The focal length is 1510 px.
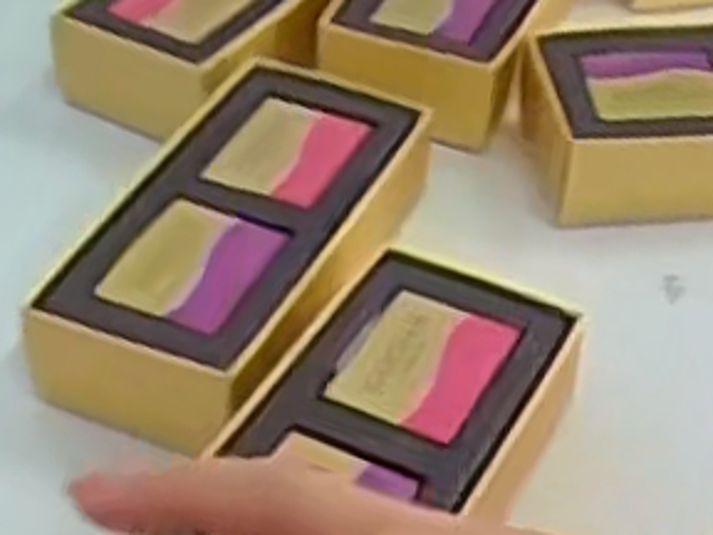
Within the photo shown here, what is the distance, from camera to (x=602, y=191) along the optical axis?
419 mm

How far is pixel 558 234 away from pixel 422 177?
42 mm

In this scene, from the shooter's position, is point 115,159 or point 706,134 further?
point 115,159

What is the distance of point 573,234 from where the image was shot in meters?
0.42

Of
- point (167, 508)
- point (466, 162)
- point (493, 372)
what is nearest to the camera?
point (167, 508)

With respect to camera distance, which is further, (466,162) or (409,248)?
(466,162)

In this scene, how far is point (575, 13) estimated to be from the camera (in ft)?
1.68

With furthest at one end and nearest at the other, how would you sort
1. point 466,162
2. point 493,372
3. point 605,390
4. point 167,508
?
point 466,162, point 605,390, point 493,372, point 167,508

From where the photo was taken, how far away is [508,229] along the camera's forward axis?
41.8 centimetres

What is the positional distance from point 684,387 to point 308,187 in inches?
4.48

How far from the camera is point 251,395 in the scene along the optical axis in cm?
34.1

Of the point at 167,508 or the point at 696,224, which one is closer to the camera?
the point at 167,508

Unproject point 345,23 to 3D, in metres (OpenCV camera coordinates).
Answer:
(-0.003, -0.071, 0.440)

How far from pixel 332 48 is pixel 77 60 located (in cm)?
7.4

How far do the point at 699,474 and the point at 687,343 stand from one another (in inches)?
1.38

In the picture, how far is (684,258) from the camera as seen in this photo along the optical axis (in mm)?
415

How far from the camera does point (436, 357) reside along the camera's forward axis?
0.35 meters

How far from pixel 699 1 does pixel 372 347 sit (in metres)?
0.23

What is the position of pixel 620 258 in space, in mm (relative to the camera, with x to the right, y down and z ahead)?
(74, -2, 417)

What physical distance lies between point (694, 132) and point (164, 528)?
208 mm

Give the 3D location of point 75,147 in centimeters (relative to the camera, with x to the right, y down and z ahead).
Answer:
(-8.4, -3.6, 45.8)

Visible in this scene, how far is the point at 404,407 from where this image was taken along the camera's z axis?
0.34 metres

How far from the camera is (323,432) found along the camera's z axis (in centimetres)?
33.0
